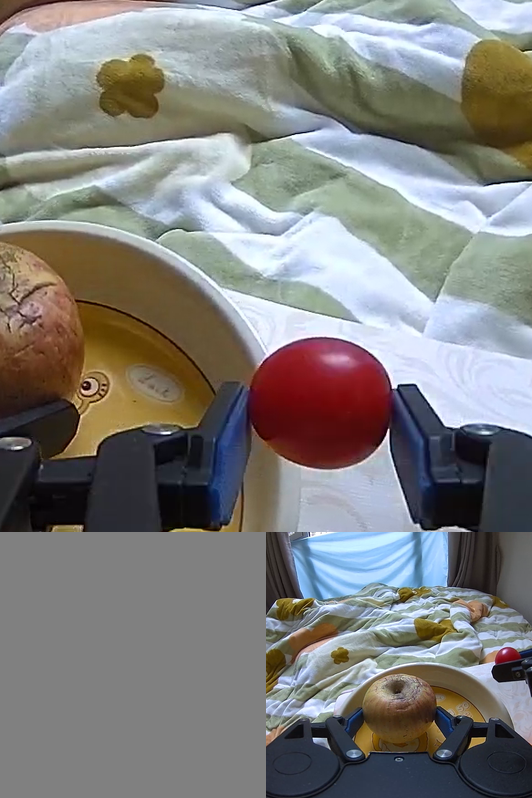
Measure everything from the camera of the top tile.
the small red tomato located at (321, 403) distance to camera (inches)	4.9
width (the small red tomato located at (321, 403)) (inches)	1.1
